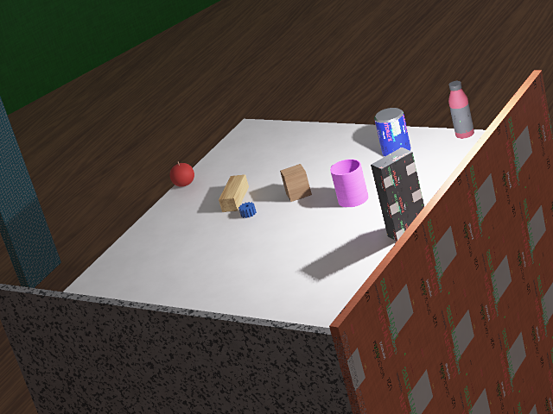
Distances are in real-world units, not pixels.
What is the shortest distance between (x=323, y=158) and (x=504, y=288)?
62.0 centimetres

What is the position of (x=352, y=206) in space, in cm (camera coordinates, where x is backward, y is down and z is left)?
(-353.6, -0.1, -18.4)

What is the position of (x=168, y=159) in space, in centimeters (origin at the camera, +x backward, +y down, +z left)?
(-594.0, -19.0, 43.4)

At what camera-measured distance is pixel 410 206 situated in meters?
3.341

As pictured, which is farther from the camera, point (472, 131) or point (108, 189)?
point (108, 189)

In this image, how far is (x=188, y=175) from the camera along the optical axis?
3810 millimetres

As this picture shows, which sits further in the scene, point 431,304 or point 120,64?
point 120,64

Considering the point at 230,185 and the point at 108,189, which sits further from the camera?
the point at 108,189

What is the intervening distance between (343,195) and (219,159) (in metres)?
0.521

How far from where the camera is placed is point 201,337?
119.44 inches

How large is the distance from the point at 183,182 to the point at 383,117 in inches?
21.67

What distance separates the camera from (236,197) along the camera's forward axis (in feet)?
11.993

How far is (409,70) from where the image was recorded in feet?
20.106

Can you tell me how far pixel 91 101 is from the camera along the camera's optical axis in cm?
664.8

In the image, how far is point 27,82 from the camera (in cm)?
676.4

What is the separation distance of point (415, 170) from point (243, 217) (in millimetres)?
509

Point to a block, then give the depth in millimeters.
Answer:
[233,193], 3658 millimeters

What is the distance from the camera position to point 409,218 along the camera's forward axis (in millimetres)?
3349
